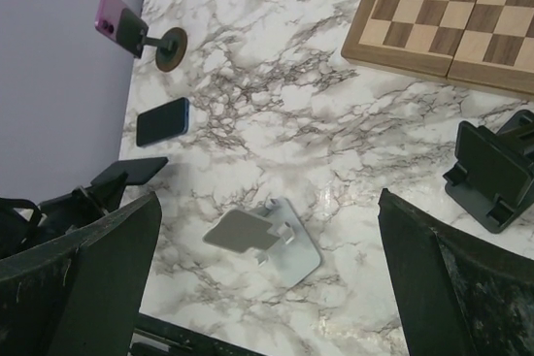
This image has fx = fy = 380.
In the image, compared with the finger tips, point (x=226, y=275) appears lower.
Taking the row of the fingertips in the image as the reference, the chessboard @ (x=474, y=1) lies above it.
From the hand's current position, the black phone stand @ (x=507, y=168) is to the right.
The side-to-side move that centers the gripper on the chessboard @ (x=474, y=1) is 21.3 centimeters right.
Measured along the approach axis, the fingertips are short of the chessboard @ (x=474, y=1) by 30.5 centimeters.
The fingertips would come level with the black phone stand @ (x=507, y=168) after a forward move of 9.6 centimeters.
